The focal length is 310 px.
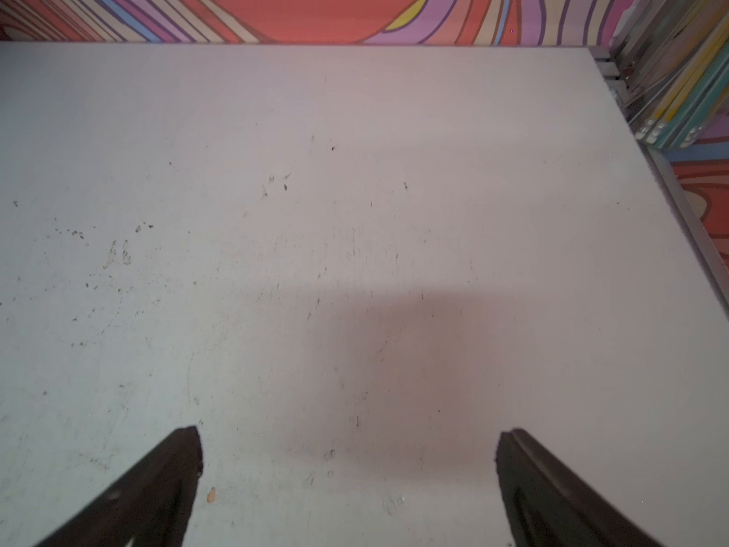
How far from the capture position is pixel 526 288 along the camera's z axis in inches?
8.42

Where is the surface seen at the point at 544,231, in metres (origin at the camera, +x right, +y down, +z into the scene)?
(0.136, -0.029, 0.233)

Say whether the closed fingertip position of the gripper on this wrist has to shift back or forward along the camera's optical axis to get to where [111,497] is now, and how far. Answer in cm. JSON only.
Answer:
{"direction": "back", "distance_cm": 2.8}

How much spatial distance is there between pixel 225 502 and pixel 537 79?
16.32 inches

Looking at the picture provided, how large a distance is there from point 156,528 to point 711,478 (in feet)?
0.87

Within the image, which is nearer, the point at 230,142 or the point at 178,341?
the point at 178,341

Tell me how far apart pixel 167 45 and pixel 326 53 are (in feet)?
0.57

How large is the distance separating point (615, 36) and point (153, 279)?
533 mm

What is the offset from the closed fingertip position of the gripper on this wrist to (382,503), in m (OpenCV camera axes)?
(0.010, 0.061, 0.065)

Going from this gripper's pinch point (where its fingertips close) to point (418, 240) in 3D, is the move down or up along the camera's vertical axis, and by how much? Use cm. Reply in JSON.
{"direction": "up", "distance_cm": 7.3}

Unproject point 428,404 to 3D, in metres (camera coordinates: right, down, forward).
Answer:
(0.038, 0.072, 0.181)

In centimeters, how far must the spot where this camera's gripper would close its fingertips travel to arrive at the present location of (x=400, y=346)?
10.3

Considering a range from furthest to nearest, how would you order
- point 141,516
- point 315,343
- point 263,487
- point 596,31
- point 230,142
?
1. point 596,31
2. point 230,142
3. point 315,343
4. point 263,487
5. point 141,516

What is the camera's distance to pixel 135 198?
0.790 feet

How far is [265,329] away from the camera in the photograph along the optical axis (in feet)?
0.65

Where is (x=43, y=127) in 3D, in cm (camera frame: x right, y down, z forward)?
(-28.9, -12.2, 27.0)

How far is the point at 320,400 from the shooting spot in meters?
0.18

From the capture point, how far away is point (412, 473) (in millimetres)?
167

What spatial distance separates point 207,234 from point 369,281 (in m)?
0.13

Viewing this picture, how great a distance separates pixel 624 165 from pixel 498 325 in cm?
18.7

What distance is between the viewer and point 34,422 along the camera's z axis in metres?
0.17

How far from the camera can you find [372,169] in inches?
10.20

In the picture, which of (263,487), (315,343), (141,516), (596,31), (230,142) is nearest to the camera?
(141,516)

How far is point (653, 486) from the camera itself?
0.554 ft

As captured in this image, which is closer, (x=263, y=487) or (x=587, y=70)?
(x=263, y=487)

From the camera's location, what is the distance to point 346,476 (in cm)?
16.5

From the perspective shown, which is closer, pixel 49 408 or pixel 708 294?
pixel 49 408
